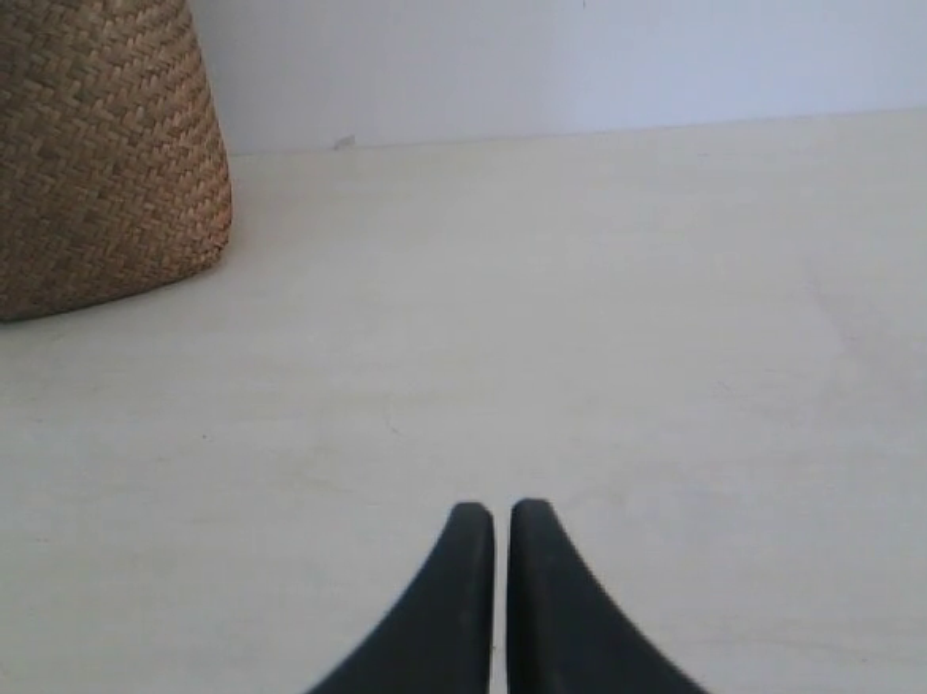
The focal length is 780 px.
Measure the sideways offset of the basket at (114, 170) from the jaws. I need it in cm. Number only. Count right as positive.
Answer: -21.8
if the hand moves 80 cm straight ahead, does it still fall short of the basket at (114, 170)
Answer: No
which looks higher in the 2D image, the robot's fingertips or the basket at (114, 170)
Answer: The basket at (114, 170)
